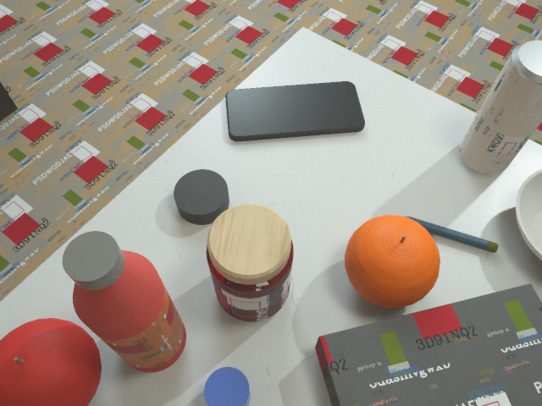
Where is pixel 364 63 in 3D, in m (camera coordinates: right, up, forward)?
(0.114, 0.170, 0.576)

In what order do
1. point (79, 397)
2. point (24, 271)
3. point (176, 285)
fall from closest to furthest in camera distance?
1. point (79, 397)
2. point (176, 285)
3. point (24, 271)

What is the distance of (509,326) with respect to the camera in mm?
373

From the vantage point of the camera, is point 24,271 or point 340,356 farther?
point 24,271

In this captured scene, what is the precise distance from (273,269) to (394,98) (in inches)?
12.12

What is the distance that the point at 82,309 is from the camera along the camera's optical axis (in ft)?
0.922

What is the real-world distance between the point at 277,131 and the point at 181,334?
0.238 m

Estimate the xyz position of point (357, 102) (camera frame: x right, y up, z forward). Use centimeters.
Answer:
(9.8, 11.3, 53.2)

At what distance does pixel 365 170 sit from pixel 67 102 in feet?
3.828

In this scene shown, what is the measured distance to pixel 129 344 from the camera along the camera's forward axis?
31.2cm

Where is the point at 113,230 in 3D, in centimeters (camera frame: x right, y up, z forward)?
(-15.2, -2.6, 45.5)

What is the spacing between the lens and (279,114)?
52.2 cm

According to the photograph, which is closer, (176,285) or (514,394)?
(514,394)

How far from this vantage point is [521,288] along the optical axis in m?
0.389

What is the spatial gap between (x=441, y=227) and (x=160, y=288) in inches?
10.89

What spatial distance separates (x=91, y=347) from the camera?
0.352 meters

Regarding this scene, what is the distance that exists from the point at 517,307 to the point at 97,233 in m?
0.325

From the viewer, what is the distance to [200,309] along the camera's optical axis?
415 millimetres

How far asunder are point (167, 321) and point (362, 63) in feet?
1.304

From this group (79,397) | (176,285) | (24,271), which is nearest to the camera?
(79,397)

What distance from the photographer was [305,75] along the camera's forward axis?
1.852ft

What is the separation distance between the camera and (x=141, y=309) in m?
0.287
